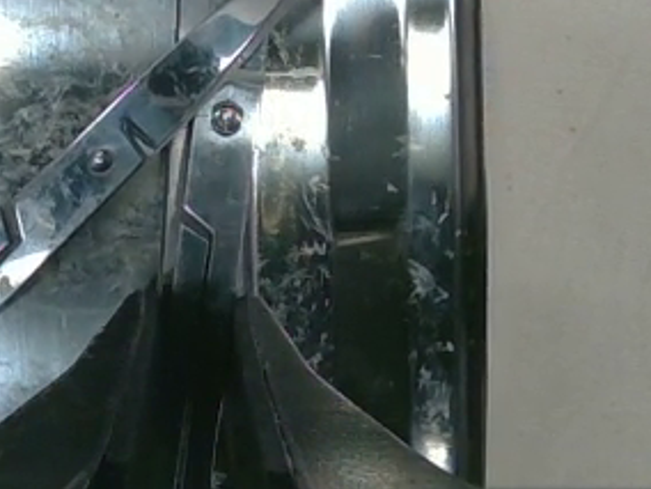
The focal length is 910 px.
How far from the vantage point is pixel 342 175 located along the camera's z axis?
0.15m

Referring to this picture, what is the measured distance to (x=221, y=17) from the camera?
14.0 cm

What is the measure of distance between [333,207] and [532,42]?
43 mm

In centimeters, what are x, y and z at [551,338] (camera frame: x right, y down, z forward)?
(3.8, 1.6, 16.2)

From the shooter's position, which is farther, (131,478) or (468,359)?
(468,359)

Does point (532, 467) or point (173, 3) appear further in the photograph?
point (532, 467)

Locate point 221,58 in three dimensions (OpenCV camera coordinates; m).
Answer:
(-0.017, -0.029, 0.141)

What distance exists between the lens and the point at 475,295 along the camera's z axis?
156 millimetres

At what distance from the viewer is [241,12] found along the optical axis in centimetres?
14.0

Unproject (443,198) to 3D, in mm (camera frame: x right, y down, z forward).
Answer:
(19, -8, 152)

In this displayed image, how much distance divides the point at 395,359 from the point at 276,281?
0.079 ft

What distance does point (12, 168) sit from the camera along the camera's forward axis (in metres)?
0.14

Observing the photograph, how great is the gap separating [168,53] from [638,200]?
0.08 meters

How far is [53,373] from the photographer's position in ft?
0.48

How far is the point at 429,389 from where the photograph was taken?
15.6cm

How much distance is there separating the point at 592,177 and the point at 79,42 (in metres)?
0.09

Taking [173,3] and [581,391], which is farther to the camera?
[581,391]

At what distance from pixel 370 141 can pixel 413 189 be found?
11mm

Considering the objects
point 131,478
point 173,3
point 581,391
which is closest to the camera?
point 131,478

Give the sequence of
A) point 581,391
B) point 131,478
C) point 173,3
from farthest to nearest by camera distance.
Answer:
point 581,391
point 173,3
point 131,478

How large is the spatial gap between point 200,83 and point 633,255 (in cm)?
7.9

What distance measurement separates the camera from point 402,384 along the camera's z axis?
155 millimetres

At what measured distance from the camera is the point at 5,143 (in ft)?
0.46
